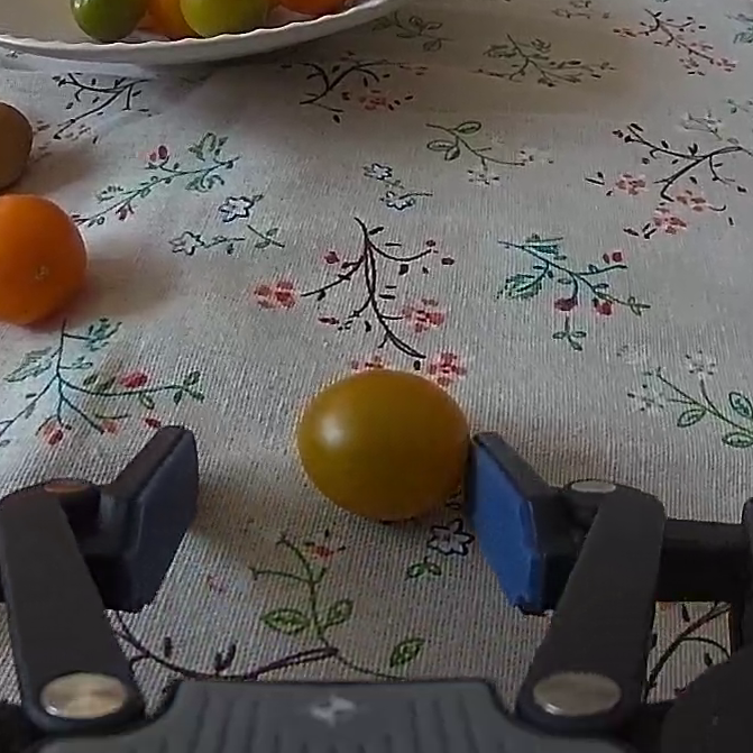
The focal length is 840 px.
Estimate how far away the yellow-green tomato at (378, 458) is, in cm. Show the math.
Real size ≈ 2.7 cm
Edges: (369, 519), (393, 370)
Size in pixels = √((393 - 369)² + (519 - 370)²) = 151 px
Depth = focal length × real size / size in pixels = 840 × 2.7 / 151 = 15.0 cm
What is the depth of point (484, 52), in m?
0.307
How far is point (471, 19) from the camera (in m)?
0.328
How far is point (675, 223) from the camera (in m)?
0.227
